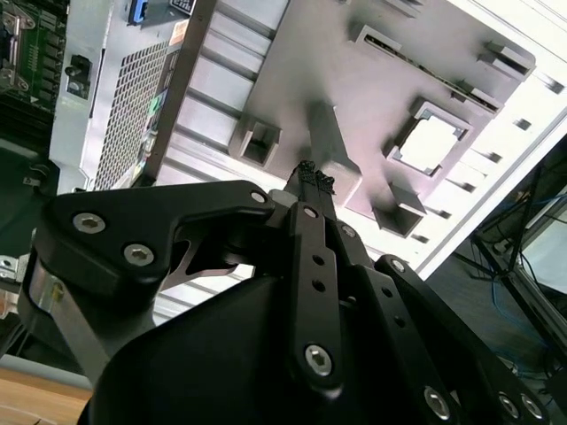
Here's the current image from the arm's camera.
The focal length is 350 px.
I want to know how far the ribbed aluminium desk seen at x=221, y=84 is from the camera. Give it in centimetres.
Looks like 32.9 centimetres.
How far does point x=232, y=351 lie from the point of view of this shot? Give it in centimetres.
Roughly 6.5 centimetres from the viewpoint.
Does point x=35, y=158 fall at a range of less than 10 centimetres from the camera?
no
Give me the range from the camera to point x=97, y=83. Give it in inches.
Looks like 6.6 inches.
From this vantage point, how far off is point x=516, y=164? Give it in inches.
Around 14.5 inches.
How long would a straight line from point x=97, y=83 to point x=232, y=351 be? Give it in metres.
I get 0.156 metres.
